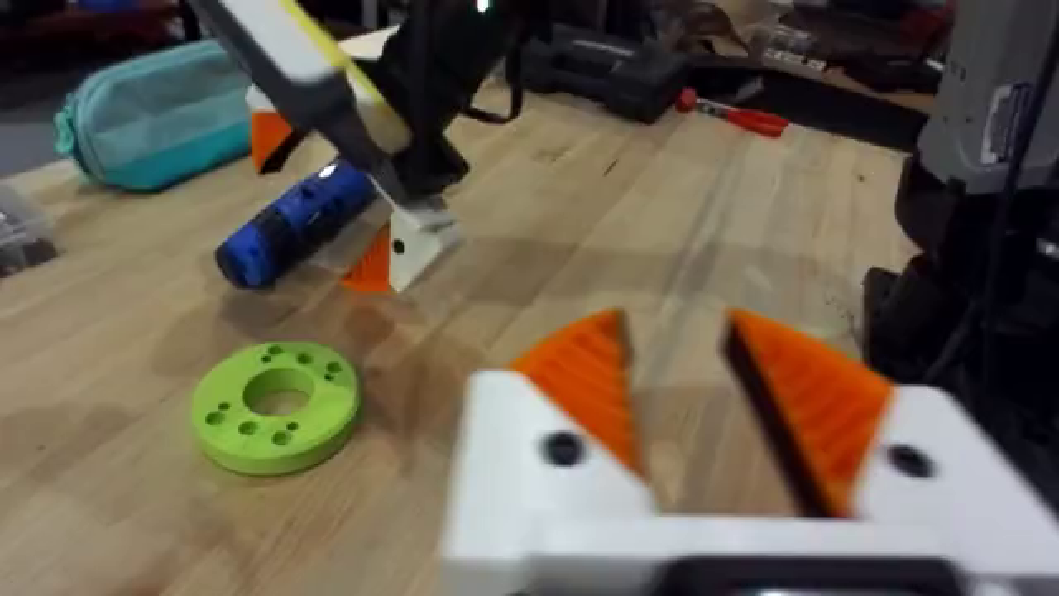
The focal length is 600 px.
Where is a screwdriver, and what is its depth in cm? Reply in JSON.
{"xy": [300, 224], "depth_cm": 46.1}
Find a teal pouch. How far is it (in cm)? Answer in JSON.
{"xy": [151, 113], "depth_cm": 52.4}
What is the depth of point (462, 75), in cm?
32.7
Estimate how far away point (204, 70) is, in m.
0.564
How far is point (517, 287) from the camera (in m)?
0.485
